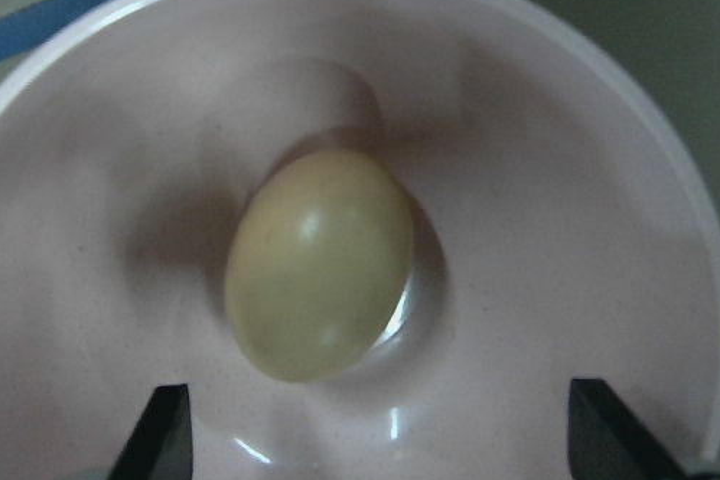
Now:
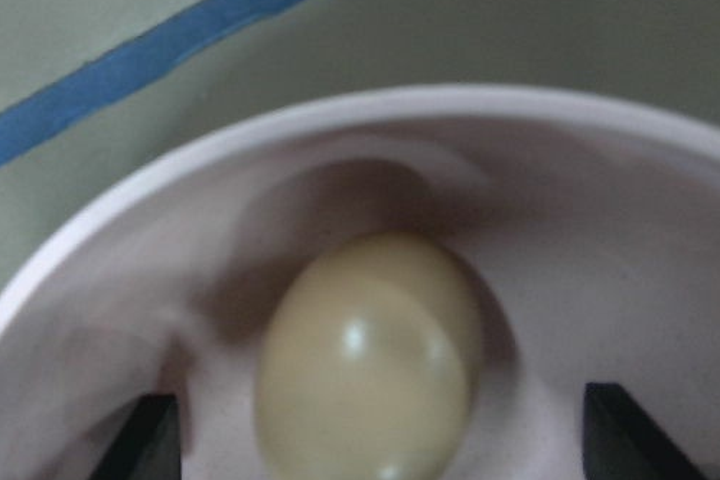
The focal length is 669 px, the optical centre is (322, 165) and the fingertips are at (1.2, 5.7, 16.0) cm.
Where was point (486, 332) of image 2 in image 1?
[417, 239]
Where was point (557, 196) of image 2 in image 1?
[477, 138]
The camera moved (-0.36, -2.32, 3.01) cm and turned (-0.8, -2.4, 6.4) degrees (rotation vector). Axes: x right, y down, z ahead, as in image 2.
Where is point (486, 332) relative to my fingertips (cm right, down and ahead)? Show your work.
In image 1: (417, 239)
Lens distortion: small
With the camera's turn undone = (417, 239) rotated by (0.8, 2.4, -6.4) degrees = (453, 217)
Shift in y = 217 - 332 = -115 px
Pixels from centre = 217 - 165 = 52 px
Depth = (focal length · move down - pixels from centre · move ahead) / shift = (669 · (-2.32) - 52 · 3.01) / (-115) = (-1552.08 - 156.52) / (-115) = -1708.6 / (-115) = 14.9 cm
Right of the camera = (x - centre x) · depth / focal length = (486 - 322) · 14.9 / 669 = 3.7 cm
Down from the camera = (y - centre y) · depth / focal length = (332 - 165) · 14.9 / 669 = 3.7 cm
Offset = (right, down, depth) - fingertips = (3.7, 3.7, 14.9) - (1.2, 5.7, 16.0) = (2.5, -2.0, -1.1) cm
Would closing now pinch that exact spot? no
